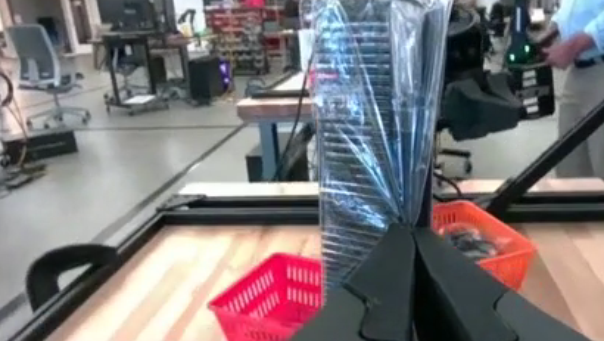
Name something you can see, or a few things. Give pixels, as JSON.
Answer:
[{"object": "clear wrapper", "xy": [376, 126]}]

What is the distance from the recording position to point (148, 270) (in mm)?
674

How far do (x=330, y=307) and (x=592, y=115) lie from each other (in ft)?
2.317

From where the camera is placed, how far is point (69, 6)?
4.893m

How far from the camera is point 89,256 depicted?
0.653m

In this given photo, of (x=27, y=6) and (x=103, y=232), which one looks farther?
(x=27, y=6)

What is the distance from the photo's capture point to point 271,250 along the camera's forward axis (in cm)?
69.7

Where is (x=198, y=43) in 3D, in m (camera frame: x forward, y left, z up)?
(4.869, 0.996, 1.246)

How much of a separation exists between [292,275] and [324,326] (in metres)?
0.496

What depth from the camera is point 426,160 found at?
0.102 m

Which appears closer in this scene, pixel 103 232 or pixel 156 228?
pixel 156 228

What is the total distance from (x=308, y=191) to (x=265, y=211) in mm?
125

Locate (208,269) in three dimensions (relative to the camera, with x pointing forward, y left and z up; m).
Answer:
(0.660, 0.122, -0.132)

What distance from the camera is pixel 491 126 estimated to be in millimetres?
435

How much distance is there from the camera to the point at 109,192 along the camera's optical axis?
3.576 meters

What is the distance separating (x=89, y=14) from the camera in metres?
4.964

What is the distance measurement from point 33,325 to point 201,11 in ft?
15.499

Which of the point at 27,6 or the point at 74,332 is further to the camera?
the point at 27,6
